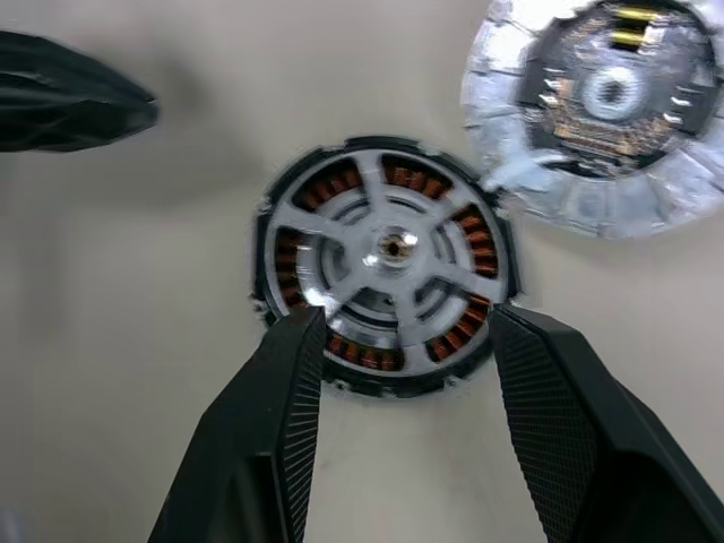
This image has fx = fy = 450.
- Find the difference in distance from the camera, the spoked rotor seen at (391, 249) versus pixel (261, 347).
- 70 mm
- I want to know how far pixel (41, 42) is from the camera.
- 120 mm
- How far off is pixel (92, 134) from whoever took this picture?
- 129 mm
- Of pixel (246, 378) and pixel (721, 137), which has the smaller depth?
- pixel (246, 378)
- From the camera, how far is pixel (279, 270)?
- 147 mm
